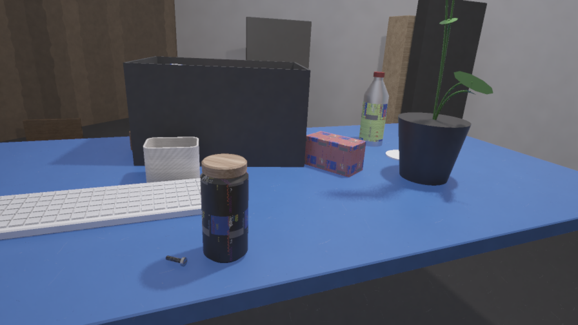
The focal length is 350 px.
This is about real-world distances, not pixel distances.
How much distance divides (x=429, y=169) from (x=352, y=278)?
362 millimetres

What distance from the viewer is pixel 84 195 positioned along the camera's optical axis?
0.59 meters

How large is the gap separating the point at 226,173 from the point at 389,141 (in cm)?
76.3

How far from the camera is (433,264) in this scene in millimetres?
521

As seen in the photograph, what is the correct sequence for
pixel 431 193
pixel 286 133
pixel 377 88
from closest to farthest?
pixel 431 193
pixel 286 133
pixel 377 88

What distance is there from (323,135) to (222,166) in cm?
44.2

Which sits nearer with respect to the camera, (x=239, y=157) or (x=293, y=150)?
(x=239, y=157)

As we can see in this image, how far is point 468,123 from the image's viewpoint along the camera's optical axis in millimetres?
725

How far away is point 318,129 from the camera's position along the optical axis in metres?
1.17

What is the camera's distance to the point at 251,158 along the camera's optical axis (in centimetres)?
79.3

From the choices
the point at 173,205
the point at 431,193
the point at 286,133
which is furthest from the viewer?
the point at 286,133

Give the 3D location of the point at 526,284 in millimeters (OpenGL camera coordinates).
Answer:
(1115, -575, -1644)

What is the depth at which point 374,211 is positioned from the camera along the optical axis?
0.62m

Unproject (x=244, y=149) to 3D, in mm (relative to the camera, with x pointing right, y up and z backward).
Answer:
(-99, 30, -785)

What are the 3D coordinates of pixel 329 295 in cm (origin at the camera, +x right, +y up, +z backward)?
(17.4, -57.5, -150.9)

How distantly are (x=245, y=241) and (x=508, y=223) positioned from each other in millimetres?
455

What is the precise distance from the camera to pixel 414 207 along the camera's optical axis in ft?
2.09

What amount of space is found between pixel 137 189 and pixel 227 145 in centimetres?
22.4

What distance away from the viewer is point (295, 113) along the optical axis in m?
0.77

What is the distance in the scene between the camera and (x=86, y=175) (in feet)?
2.33

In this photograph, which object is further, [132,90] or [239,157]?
[132,90]

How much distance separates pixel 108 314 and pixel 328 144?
1.760ft

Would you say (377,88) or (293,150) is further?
(377,88)
